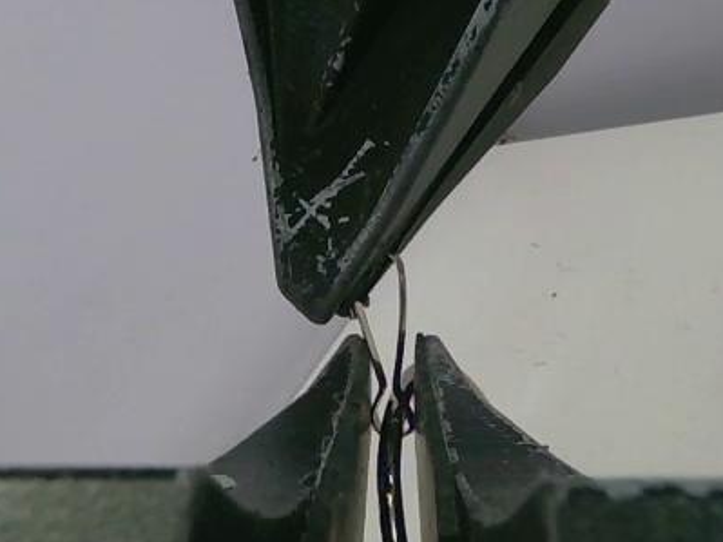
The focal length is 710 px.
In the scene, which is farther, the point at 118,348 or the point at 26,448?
the point at 118,348

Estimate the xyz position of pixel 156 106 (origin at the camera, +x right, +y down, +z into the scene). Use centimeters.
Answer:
(-19.8, -16.0, 69.8)

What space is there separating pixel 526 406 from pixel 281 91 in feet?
1.479

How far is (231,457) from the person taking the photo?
86 mm

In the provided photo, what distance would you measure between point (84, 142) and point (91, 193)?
0.047m

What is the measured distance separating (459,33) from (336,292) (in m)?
0.051

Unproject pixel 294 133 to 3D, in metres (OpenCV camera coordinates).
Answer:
(-0.012, -0.025, 0.132)

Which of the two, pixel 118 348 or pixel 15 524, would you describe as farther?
pixel 118 348

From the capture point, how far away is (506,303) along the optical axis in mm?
639

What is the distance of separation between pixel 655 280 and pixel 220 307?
0.424m

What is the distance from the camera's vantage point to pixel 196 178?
72.2 centimetres

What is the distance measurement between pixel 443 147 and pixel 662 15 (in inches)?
25.20

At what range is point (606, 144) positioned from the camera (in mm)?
712

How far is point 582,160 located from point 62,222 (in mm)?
506

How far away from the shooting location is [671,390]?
1.513 ft

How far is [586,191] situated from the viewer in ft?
2.232

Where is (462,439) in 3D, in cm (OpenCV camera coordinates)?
(1.3, 2.1, 9.0)

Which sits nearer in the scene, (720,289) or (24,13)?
(720,289)

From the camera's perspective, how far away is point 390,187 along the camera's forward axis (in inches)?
4.86

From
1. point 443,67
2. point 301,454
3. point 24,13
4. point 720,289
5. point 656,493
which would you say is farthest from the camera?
point 24,13

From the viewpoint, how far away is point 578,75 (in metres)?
0.776

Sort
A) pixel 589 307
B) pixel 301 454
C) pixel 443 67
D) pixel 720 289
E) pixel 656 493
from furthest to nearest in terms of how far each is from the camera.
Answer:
1. pixel 589 307
2. pixel 720 289
3. pixel 443 67
4. pixel 301 454
5. pixel 656 493

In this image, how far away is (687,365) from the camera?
0.467 meters
